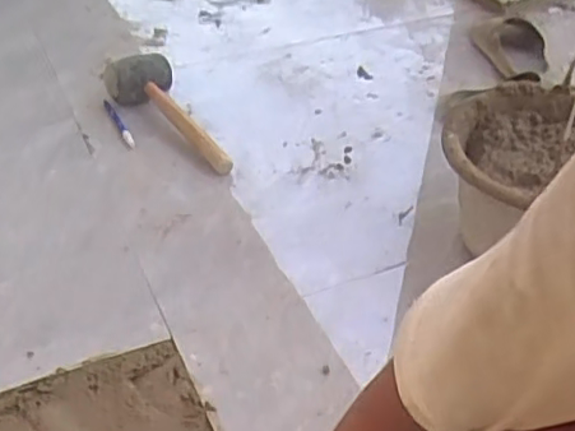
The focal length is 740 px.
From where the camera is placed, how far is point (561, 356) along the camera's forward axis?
0.920 ft

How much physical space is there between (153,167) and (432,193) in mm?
403

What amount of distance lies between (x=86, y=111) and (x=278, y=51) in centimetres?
39.4

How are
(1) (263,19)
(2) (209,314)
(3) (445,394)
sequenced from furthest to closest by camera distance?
(1) (263,19)
(2) (209,314)
(3) (445,394)

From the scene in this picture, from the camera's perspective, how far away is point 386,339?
81.1 cm

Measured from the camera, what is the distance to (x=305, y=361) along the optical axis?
0.789 m

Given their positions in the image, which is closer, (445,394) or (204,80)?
(445,394)

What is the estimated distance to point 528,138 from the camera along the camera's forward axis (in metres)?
0.926

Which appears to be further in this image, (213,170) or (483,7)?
(483,7)

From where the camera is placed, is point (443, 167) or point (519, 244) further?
point (443, 167)

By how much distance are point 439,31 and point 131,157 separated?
2.411ft

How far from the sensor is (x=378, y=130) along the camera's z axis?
1175mm

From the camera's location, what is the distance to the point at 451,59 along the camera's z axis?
1.378m

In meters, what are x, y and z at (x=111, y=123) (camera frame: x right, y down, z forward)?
(-0.280, -0.147, 1.167)

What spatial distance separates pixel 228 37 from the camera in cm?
142.5

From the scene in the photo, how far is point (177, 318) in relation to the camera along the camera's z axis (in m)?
0.848

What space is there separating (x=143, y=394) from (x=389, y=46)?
2.926 ft

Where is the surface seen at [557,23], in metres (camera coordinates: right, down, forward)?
(0.554, -0.393, 1.514)

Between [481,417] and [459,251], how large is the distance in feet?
2.080

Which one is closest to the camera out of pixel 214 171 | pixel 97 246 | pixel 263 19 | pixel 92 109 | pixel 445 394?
pixel 445 394

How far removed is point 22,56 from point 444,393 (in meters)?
1.260

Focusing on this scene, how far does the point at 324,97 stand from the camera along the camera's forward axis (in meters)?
1.248

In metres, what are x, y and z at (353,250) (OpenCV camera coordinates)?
(0.085, 0.045, 0.943)
